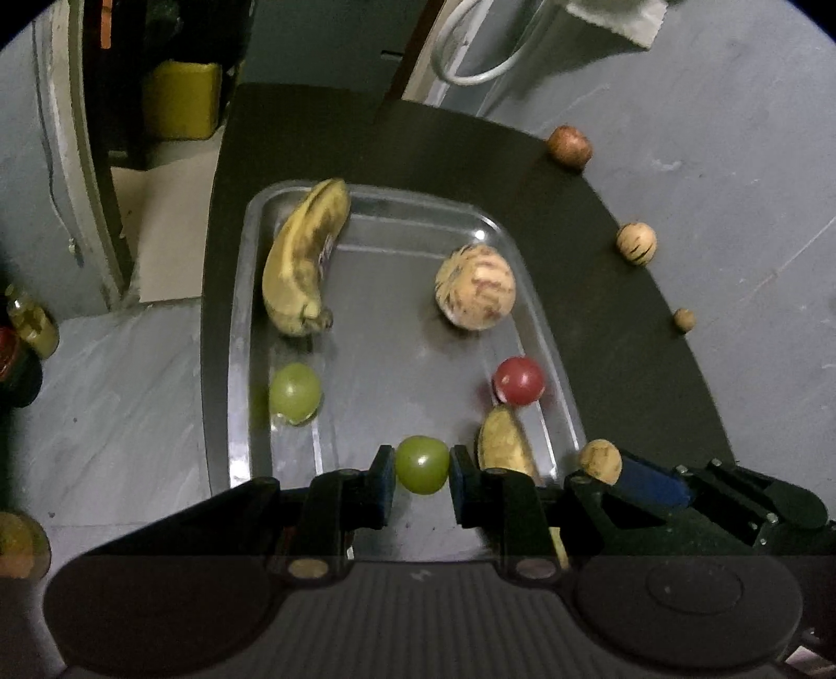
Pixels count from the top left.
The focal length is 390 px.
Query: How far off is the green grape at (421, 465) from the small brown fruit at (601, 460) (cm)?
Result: 10 cm
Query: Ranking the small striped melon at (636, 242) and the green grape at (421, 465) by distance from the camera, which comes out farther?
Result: The small striped melon
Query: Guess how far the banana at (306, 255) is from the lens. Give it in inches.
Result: 8 in
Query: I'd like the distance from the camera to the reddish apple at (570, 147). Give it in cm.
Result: 44 cm
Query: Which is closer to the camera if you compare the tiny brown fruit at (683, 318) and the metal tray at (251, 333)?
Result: The metal tray
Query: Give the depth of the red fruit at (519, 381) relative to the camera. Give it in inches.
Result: 9 in
